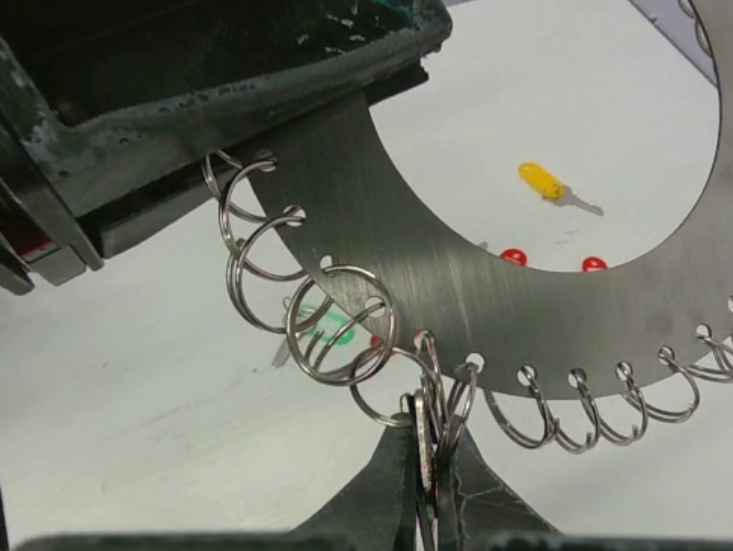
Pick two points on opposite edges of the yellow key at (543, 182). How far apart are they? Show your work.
Real size ≈ 4.8 cm
Endpoints: (522, 163), (561, 197)
Size in the image = √((561 − 522)² + (197 − 163)²) = 52 px
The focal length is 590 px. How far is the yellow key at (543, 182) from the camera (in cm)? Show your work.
Depth = focal length × real size / size in the image = 590 × 4.8 / 52 = 54.5 cm
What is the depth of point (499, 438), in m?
0.410
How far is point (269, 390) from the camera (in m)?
0.418
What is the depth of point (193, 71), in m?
0.092
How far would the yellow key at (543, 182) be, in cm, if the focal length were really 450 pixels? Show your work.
Depth = focal length × real size / size in the image = 450 × 4.8 / 52 = 41.5 cm
